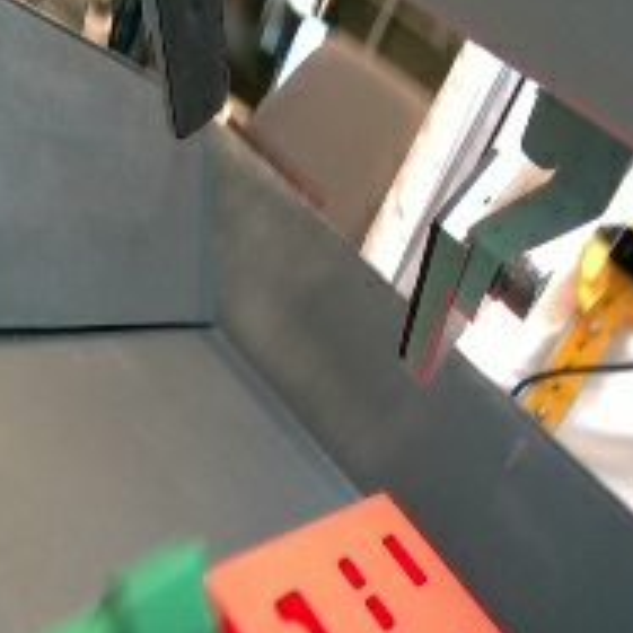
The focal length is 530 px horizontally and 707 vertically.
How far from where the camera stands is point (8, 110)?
39.3 centimetres

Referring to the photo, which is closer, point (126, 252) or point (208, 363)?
point (126, 252)

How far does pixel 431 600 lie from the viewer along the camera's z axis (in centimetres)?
38.0

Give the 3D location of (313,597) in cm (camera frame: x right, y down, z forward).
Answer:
(-0.2, 12.0, 30.2)

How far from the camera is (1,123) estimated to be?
386mm

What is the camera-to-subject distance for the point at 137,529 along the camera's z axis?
1.070 feet

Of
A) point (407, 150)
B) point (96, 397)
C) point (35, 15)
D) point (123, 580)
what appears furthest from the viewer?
point (407, 150)

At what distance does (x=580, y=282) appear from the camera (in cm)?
54.0

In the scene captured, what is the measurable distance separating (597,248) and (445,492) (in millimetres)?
236

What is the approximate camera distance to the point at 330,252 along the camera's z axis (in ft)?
1.911

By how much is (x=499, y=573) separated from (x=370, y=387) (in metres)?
0.176

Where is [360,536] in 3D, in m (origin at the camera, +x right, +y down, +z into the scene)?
(0.031, 0.118, 0.382)

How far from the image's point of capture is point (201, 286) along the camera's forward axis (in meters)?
0.597

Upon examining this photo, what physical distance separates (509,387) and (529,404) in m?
0.032

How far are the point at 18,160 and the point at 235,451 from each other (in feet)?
0.824

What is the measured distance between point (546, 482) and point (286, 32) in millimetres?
2534

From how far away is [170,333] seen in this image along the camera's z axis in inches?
21.12

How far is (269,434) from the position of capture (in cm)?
51.6

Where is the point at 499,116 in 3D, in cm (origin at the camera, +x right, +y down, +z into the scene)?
(21.0, -17.3, 62.6)

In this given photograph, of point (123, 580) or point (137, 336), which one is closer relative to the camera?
point (123, 580)

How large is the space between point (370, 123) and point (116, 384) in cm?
86.9

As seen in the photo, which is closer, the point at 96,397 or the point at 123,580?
the point at 123,580

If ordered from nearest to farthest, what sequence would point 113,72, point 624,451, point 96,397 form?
point 96,397 < point 113,72 < point 624,451
